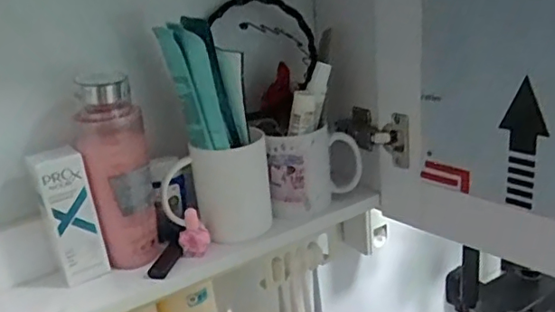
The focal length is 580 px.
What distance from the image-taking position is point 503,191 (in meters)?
0.55

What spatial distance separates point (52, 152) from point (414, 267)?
0.65 meters

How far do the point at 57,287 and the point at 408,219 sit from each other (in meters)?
0.37

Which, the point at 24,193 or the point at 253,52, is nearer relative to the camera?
the point at 24,193

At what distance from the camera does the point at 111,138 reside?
535 mm

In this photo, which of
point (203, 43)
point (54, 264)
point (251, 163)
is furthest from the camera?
point (251, 163)

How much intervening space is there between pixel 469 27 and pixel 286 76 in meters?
0.22

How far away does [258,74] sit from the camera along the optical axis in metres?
0.71

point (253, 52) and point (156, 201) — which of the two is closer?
point (156, 201)

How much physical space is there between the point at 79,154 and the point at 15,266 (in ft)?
0.44

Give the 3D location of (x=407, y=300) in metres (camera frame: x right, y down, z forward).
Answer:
(0.222, 0.247, 0.996)

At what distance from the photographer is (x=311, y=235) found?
0.66 metres

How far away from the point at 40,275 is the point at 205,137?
211mm

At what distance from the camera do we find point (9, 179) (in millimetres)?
568

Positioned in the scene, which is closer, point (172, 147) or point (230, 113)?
point (230, 113)

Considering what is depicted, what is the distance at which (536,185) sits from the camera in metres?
0.53

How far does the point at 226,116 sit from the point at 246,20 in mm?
133

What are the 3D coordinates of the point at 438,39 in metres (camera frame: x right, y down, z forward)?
(0.162, -0.117, 0.584)

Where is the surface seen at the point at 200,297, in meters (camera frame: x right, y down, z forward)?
(-0.082, 0.150, 0.614)

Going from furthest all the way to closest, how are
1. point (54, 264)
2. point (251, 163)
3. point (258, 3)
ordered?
point (251, 163)
point (258, 3)
point (54, 264)

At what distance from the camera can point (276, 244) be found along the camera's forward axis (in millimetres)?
633

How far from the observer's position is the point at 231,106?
56.7 cm

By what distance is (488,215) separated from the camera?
571 mm
